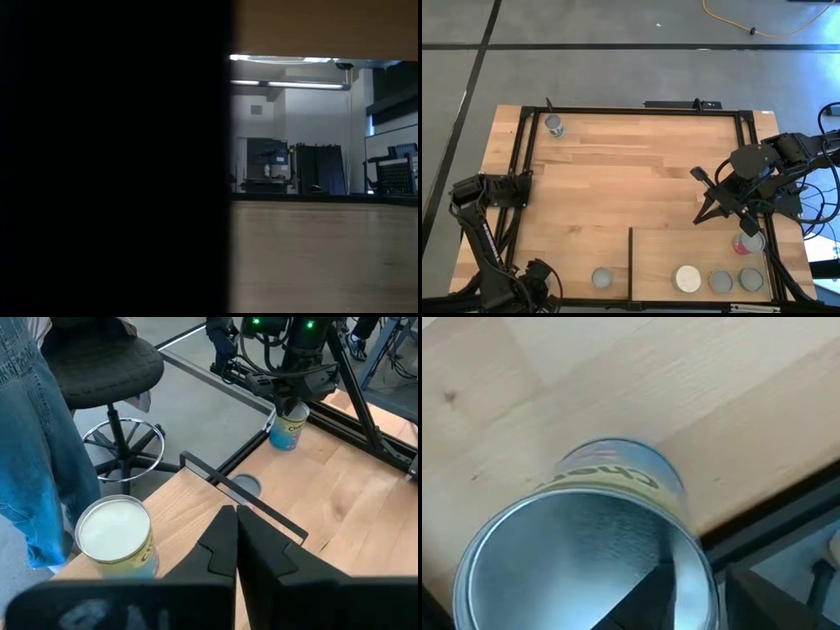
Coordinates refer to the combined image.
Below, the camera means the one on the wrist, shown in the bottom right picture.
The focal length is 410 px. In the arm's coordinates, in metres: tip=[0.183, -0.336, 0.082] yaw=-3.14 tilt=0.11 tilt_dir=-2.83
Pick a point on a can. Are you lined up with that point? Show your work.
Can: at (580, 574)
Where the gripper would land: (695, 580)
Error right in the image ≈ -0.030 m
Error up in the image ≈ 0.002 m
Image right, in the arm's axes = (cos(yaw), sin(yaw)) = (cos(-3.14), sin(-3.14)) = (-1.000, -0.002)
Image up, in the arm's axes = (-sin(yaw), cos(yaw)) = (0.002, -1.000)
Move = error right × image right + error up × image up = -0.030 × (-1.000, -0.002) + 0.002 × (0.002, -1.000) = (0.030, -0.002) m
New position = tip + move = (0.183, -0.336) + (0.030, -0.002) = (0.213, -0.338) m
Length of the move = √(0.030² + (-0.002)²) = 0.030 m
Lined up (within 0.02 m)? 0.030 ≥ 0.02, so no
